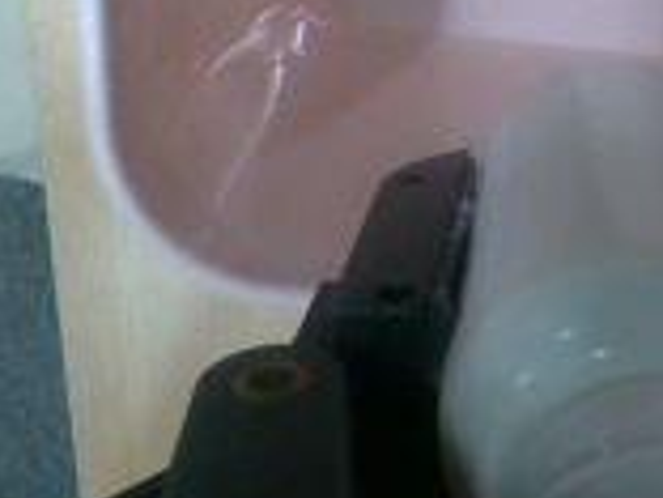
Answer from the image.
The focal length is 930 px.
(1) What is the distance between the surface at x=444, y=389 and the surface at x=82, y=155, measured point to point? Give it in m.
Solution: Approximately 0.219 meters.
(2) What is the distance between the surface at x=14, y=219 and the surface at x=495, y=466, measured point to point? Give it in m.
Solution: Approximately 0.947 meters.
(3) What is the distance between the surface at x=639, y=355 and the surface at x=36, y=406, measured point to point? Give it in m.
Solution: Approximately 1.080 meters.
(4) What's the depth of the surface at x=495, y=466 in this frame? Give it in m.
Solution: Around 0.068 meters.
(5) I want to know how far the surface at x=36, y=406 is from the camera. Give it in m.
Solution: 1.081 meters.
